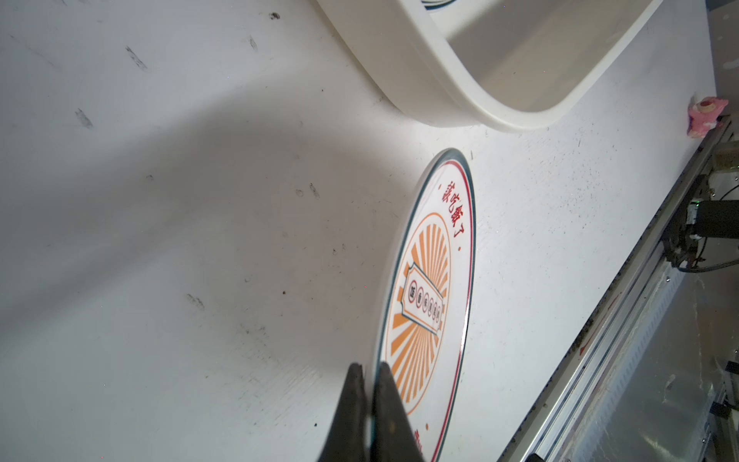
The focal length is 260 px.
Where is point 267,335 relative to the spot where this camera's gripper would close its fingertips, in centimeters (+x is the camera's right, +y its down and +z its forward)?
(-6.7, 1.8, 8.1)

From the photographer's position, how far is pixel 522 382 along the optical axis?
0.304 metres

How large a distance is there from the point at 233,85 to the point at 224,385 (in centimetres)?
17.6

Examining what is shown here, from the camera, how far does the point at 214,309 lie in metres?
0.160

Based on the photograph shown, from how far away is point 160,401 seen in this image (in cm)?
15.0

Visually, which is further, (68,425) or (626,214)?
(626,214)

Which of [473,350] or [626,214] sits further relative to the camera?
[626,214]

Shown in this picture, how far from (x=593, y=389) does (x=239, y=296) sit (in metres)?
0.492

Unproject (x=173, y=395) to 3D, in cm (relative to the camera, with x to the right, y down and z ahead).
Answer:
(-11.4, 9.4, 15.3)

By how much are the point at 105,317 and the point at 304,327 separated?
0.355ft

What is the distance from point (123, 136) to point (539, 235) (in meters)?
0.375

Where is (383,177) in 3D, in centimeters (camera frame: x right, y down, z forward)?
(1.2, -3.6, 20.7)

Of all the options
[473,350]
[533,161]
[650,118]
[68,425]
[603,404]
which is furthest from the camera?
[650,118]

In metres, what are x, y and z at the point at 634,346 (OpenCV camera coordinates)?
(0.436, 0.186, 0.424)

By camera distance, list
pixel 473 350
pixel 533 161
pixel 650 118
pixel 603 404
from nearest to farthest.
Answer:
pixel 473 350, pixel 533 161, pixel 603 404, pixel 650 118

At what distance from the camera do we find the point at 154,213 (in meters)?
0.146

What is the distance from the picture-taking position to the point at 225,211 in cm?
16.1

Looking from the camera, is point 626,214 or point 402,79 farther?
point 626,214

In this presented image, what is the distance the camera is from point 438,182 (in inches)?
5.65

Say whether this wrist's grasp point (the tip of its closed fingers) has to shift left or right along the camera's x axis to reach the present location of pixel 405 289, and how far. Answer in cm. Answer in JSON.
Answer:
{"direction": "right", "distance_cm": 1.9}

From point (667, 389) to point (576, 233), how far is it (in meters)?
0.428

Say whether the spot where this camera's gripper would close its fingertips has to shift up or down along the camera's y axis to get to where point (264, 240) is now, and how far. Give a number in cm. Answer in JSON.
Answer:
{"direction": "up", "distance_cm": 4.2}

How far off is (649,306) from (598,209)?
0.229 m

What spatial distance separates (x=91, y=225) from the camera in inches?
5.29

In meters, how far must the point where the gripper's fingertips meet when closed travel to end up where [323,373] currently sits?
0.118

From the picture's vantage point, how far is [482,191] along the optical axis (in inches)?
10.19

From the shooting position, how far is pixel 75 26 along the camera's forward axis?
0.425 ft
